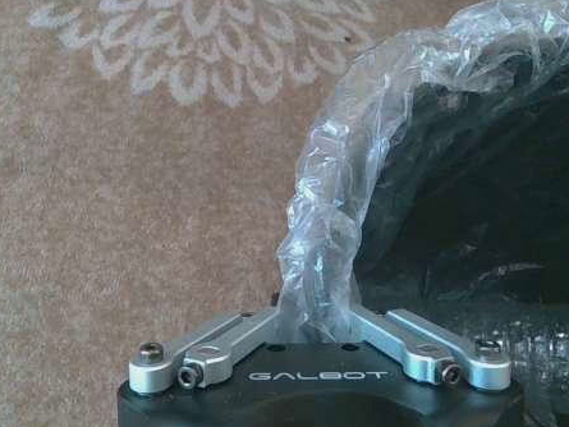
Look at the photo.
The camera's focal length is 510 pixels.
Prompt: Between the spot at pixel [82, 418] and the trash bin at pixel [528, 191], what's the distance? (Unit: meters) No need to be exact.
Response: around 0.36 metres

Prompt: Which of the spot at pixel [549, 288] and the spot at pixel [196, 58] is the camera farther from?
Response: the spot at pixel [196, 58]

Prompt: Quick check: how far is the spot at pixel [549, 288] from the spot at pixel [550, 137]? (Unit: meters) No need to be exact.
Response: around 0.08 metres

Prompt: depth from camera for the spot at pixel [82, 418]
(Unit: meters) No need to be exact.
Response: around 0.39 metres

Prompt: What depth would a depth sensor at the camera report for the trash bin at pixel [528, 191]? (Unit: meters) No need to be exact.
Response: around 0.24 metres

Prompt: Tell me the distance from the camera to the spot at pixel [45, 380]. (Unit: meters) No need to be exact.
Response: around 0.40 metres

